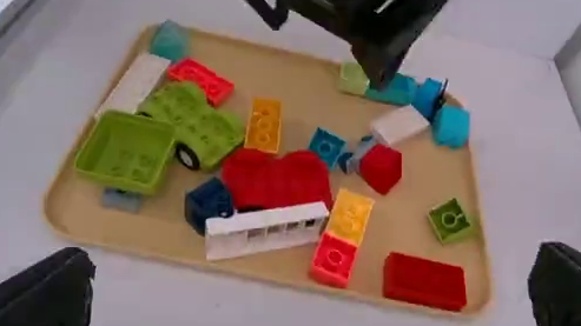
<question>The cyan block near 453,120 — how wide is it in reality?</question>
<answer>1.5 inches</answer>
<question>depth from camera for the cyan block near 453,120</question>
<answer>19.7 inches</answer>
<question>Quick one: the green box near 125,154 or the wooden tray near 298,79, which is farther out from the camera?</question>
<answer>the wooden tray</answer>
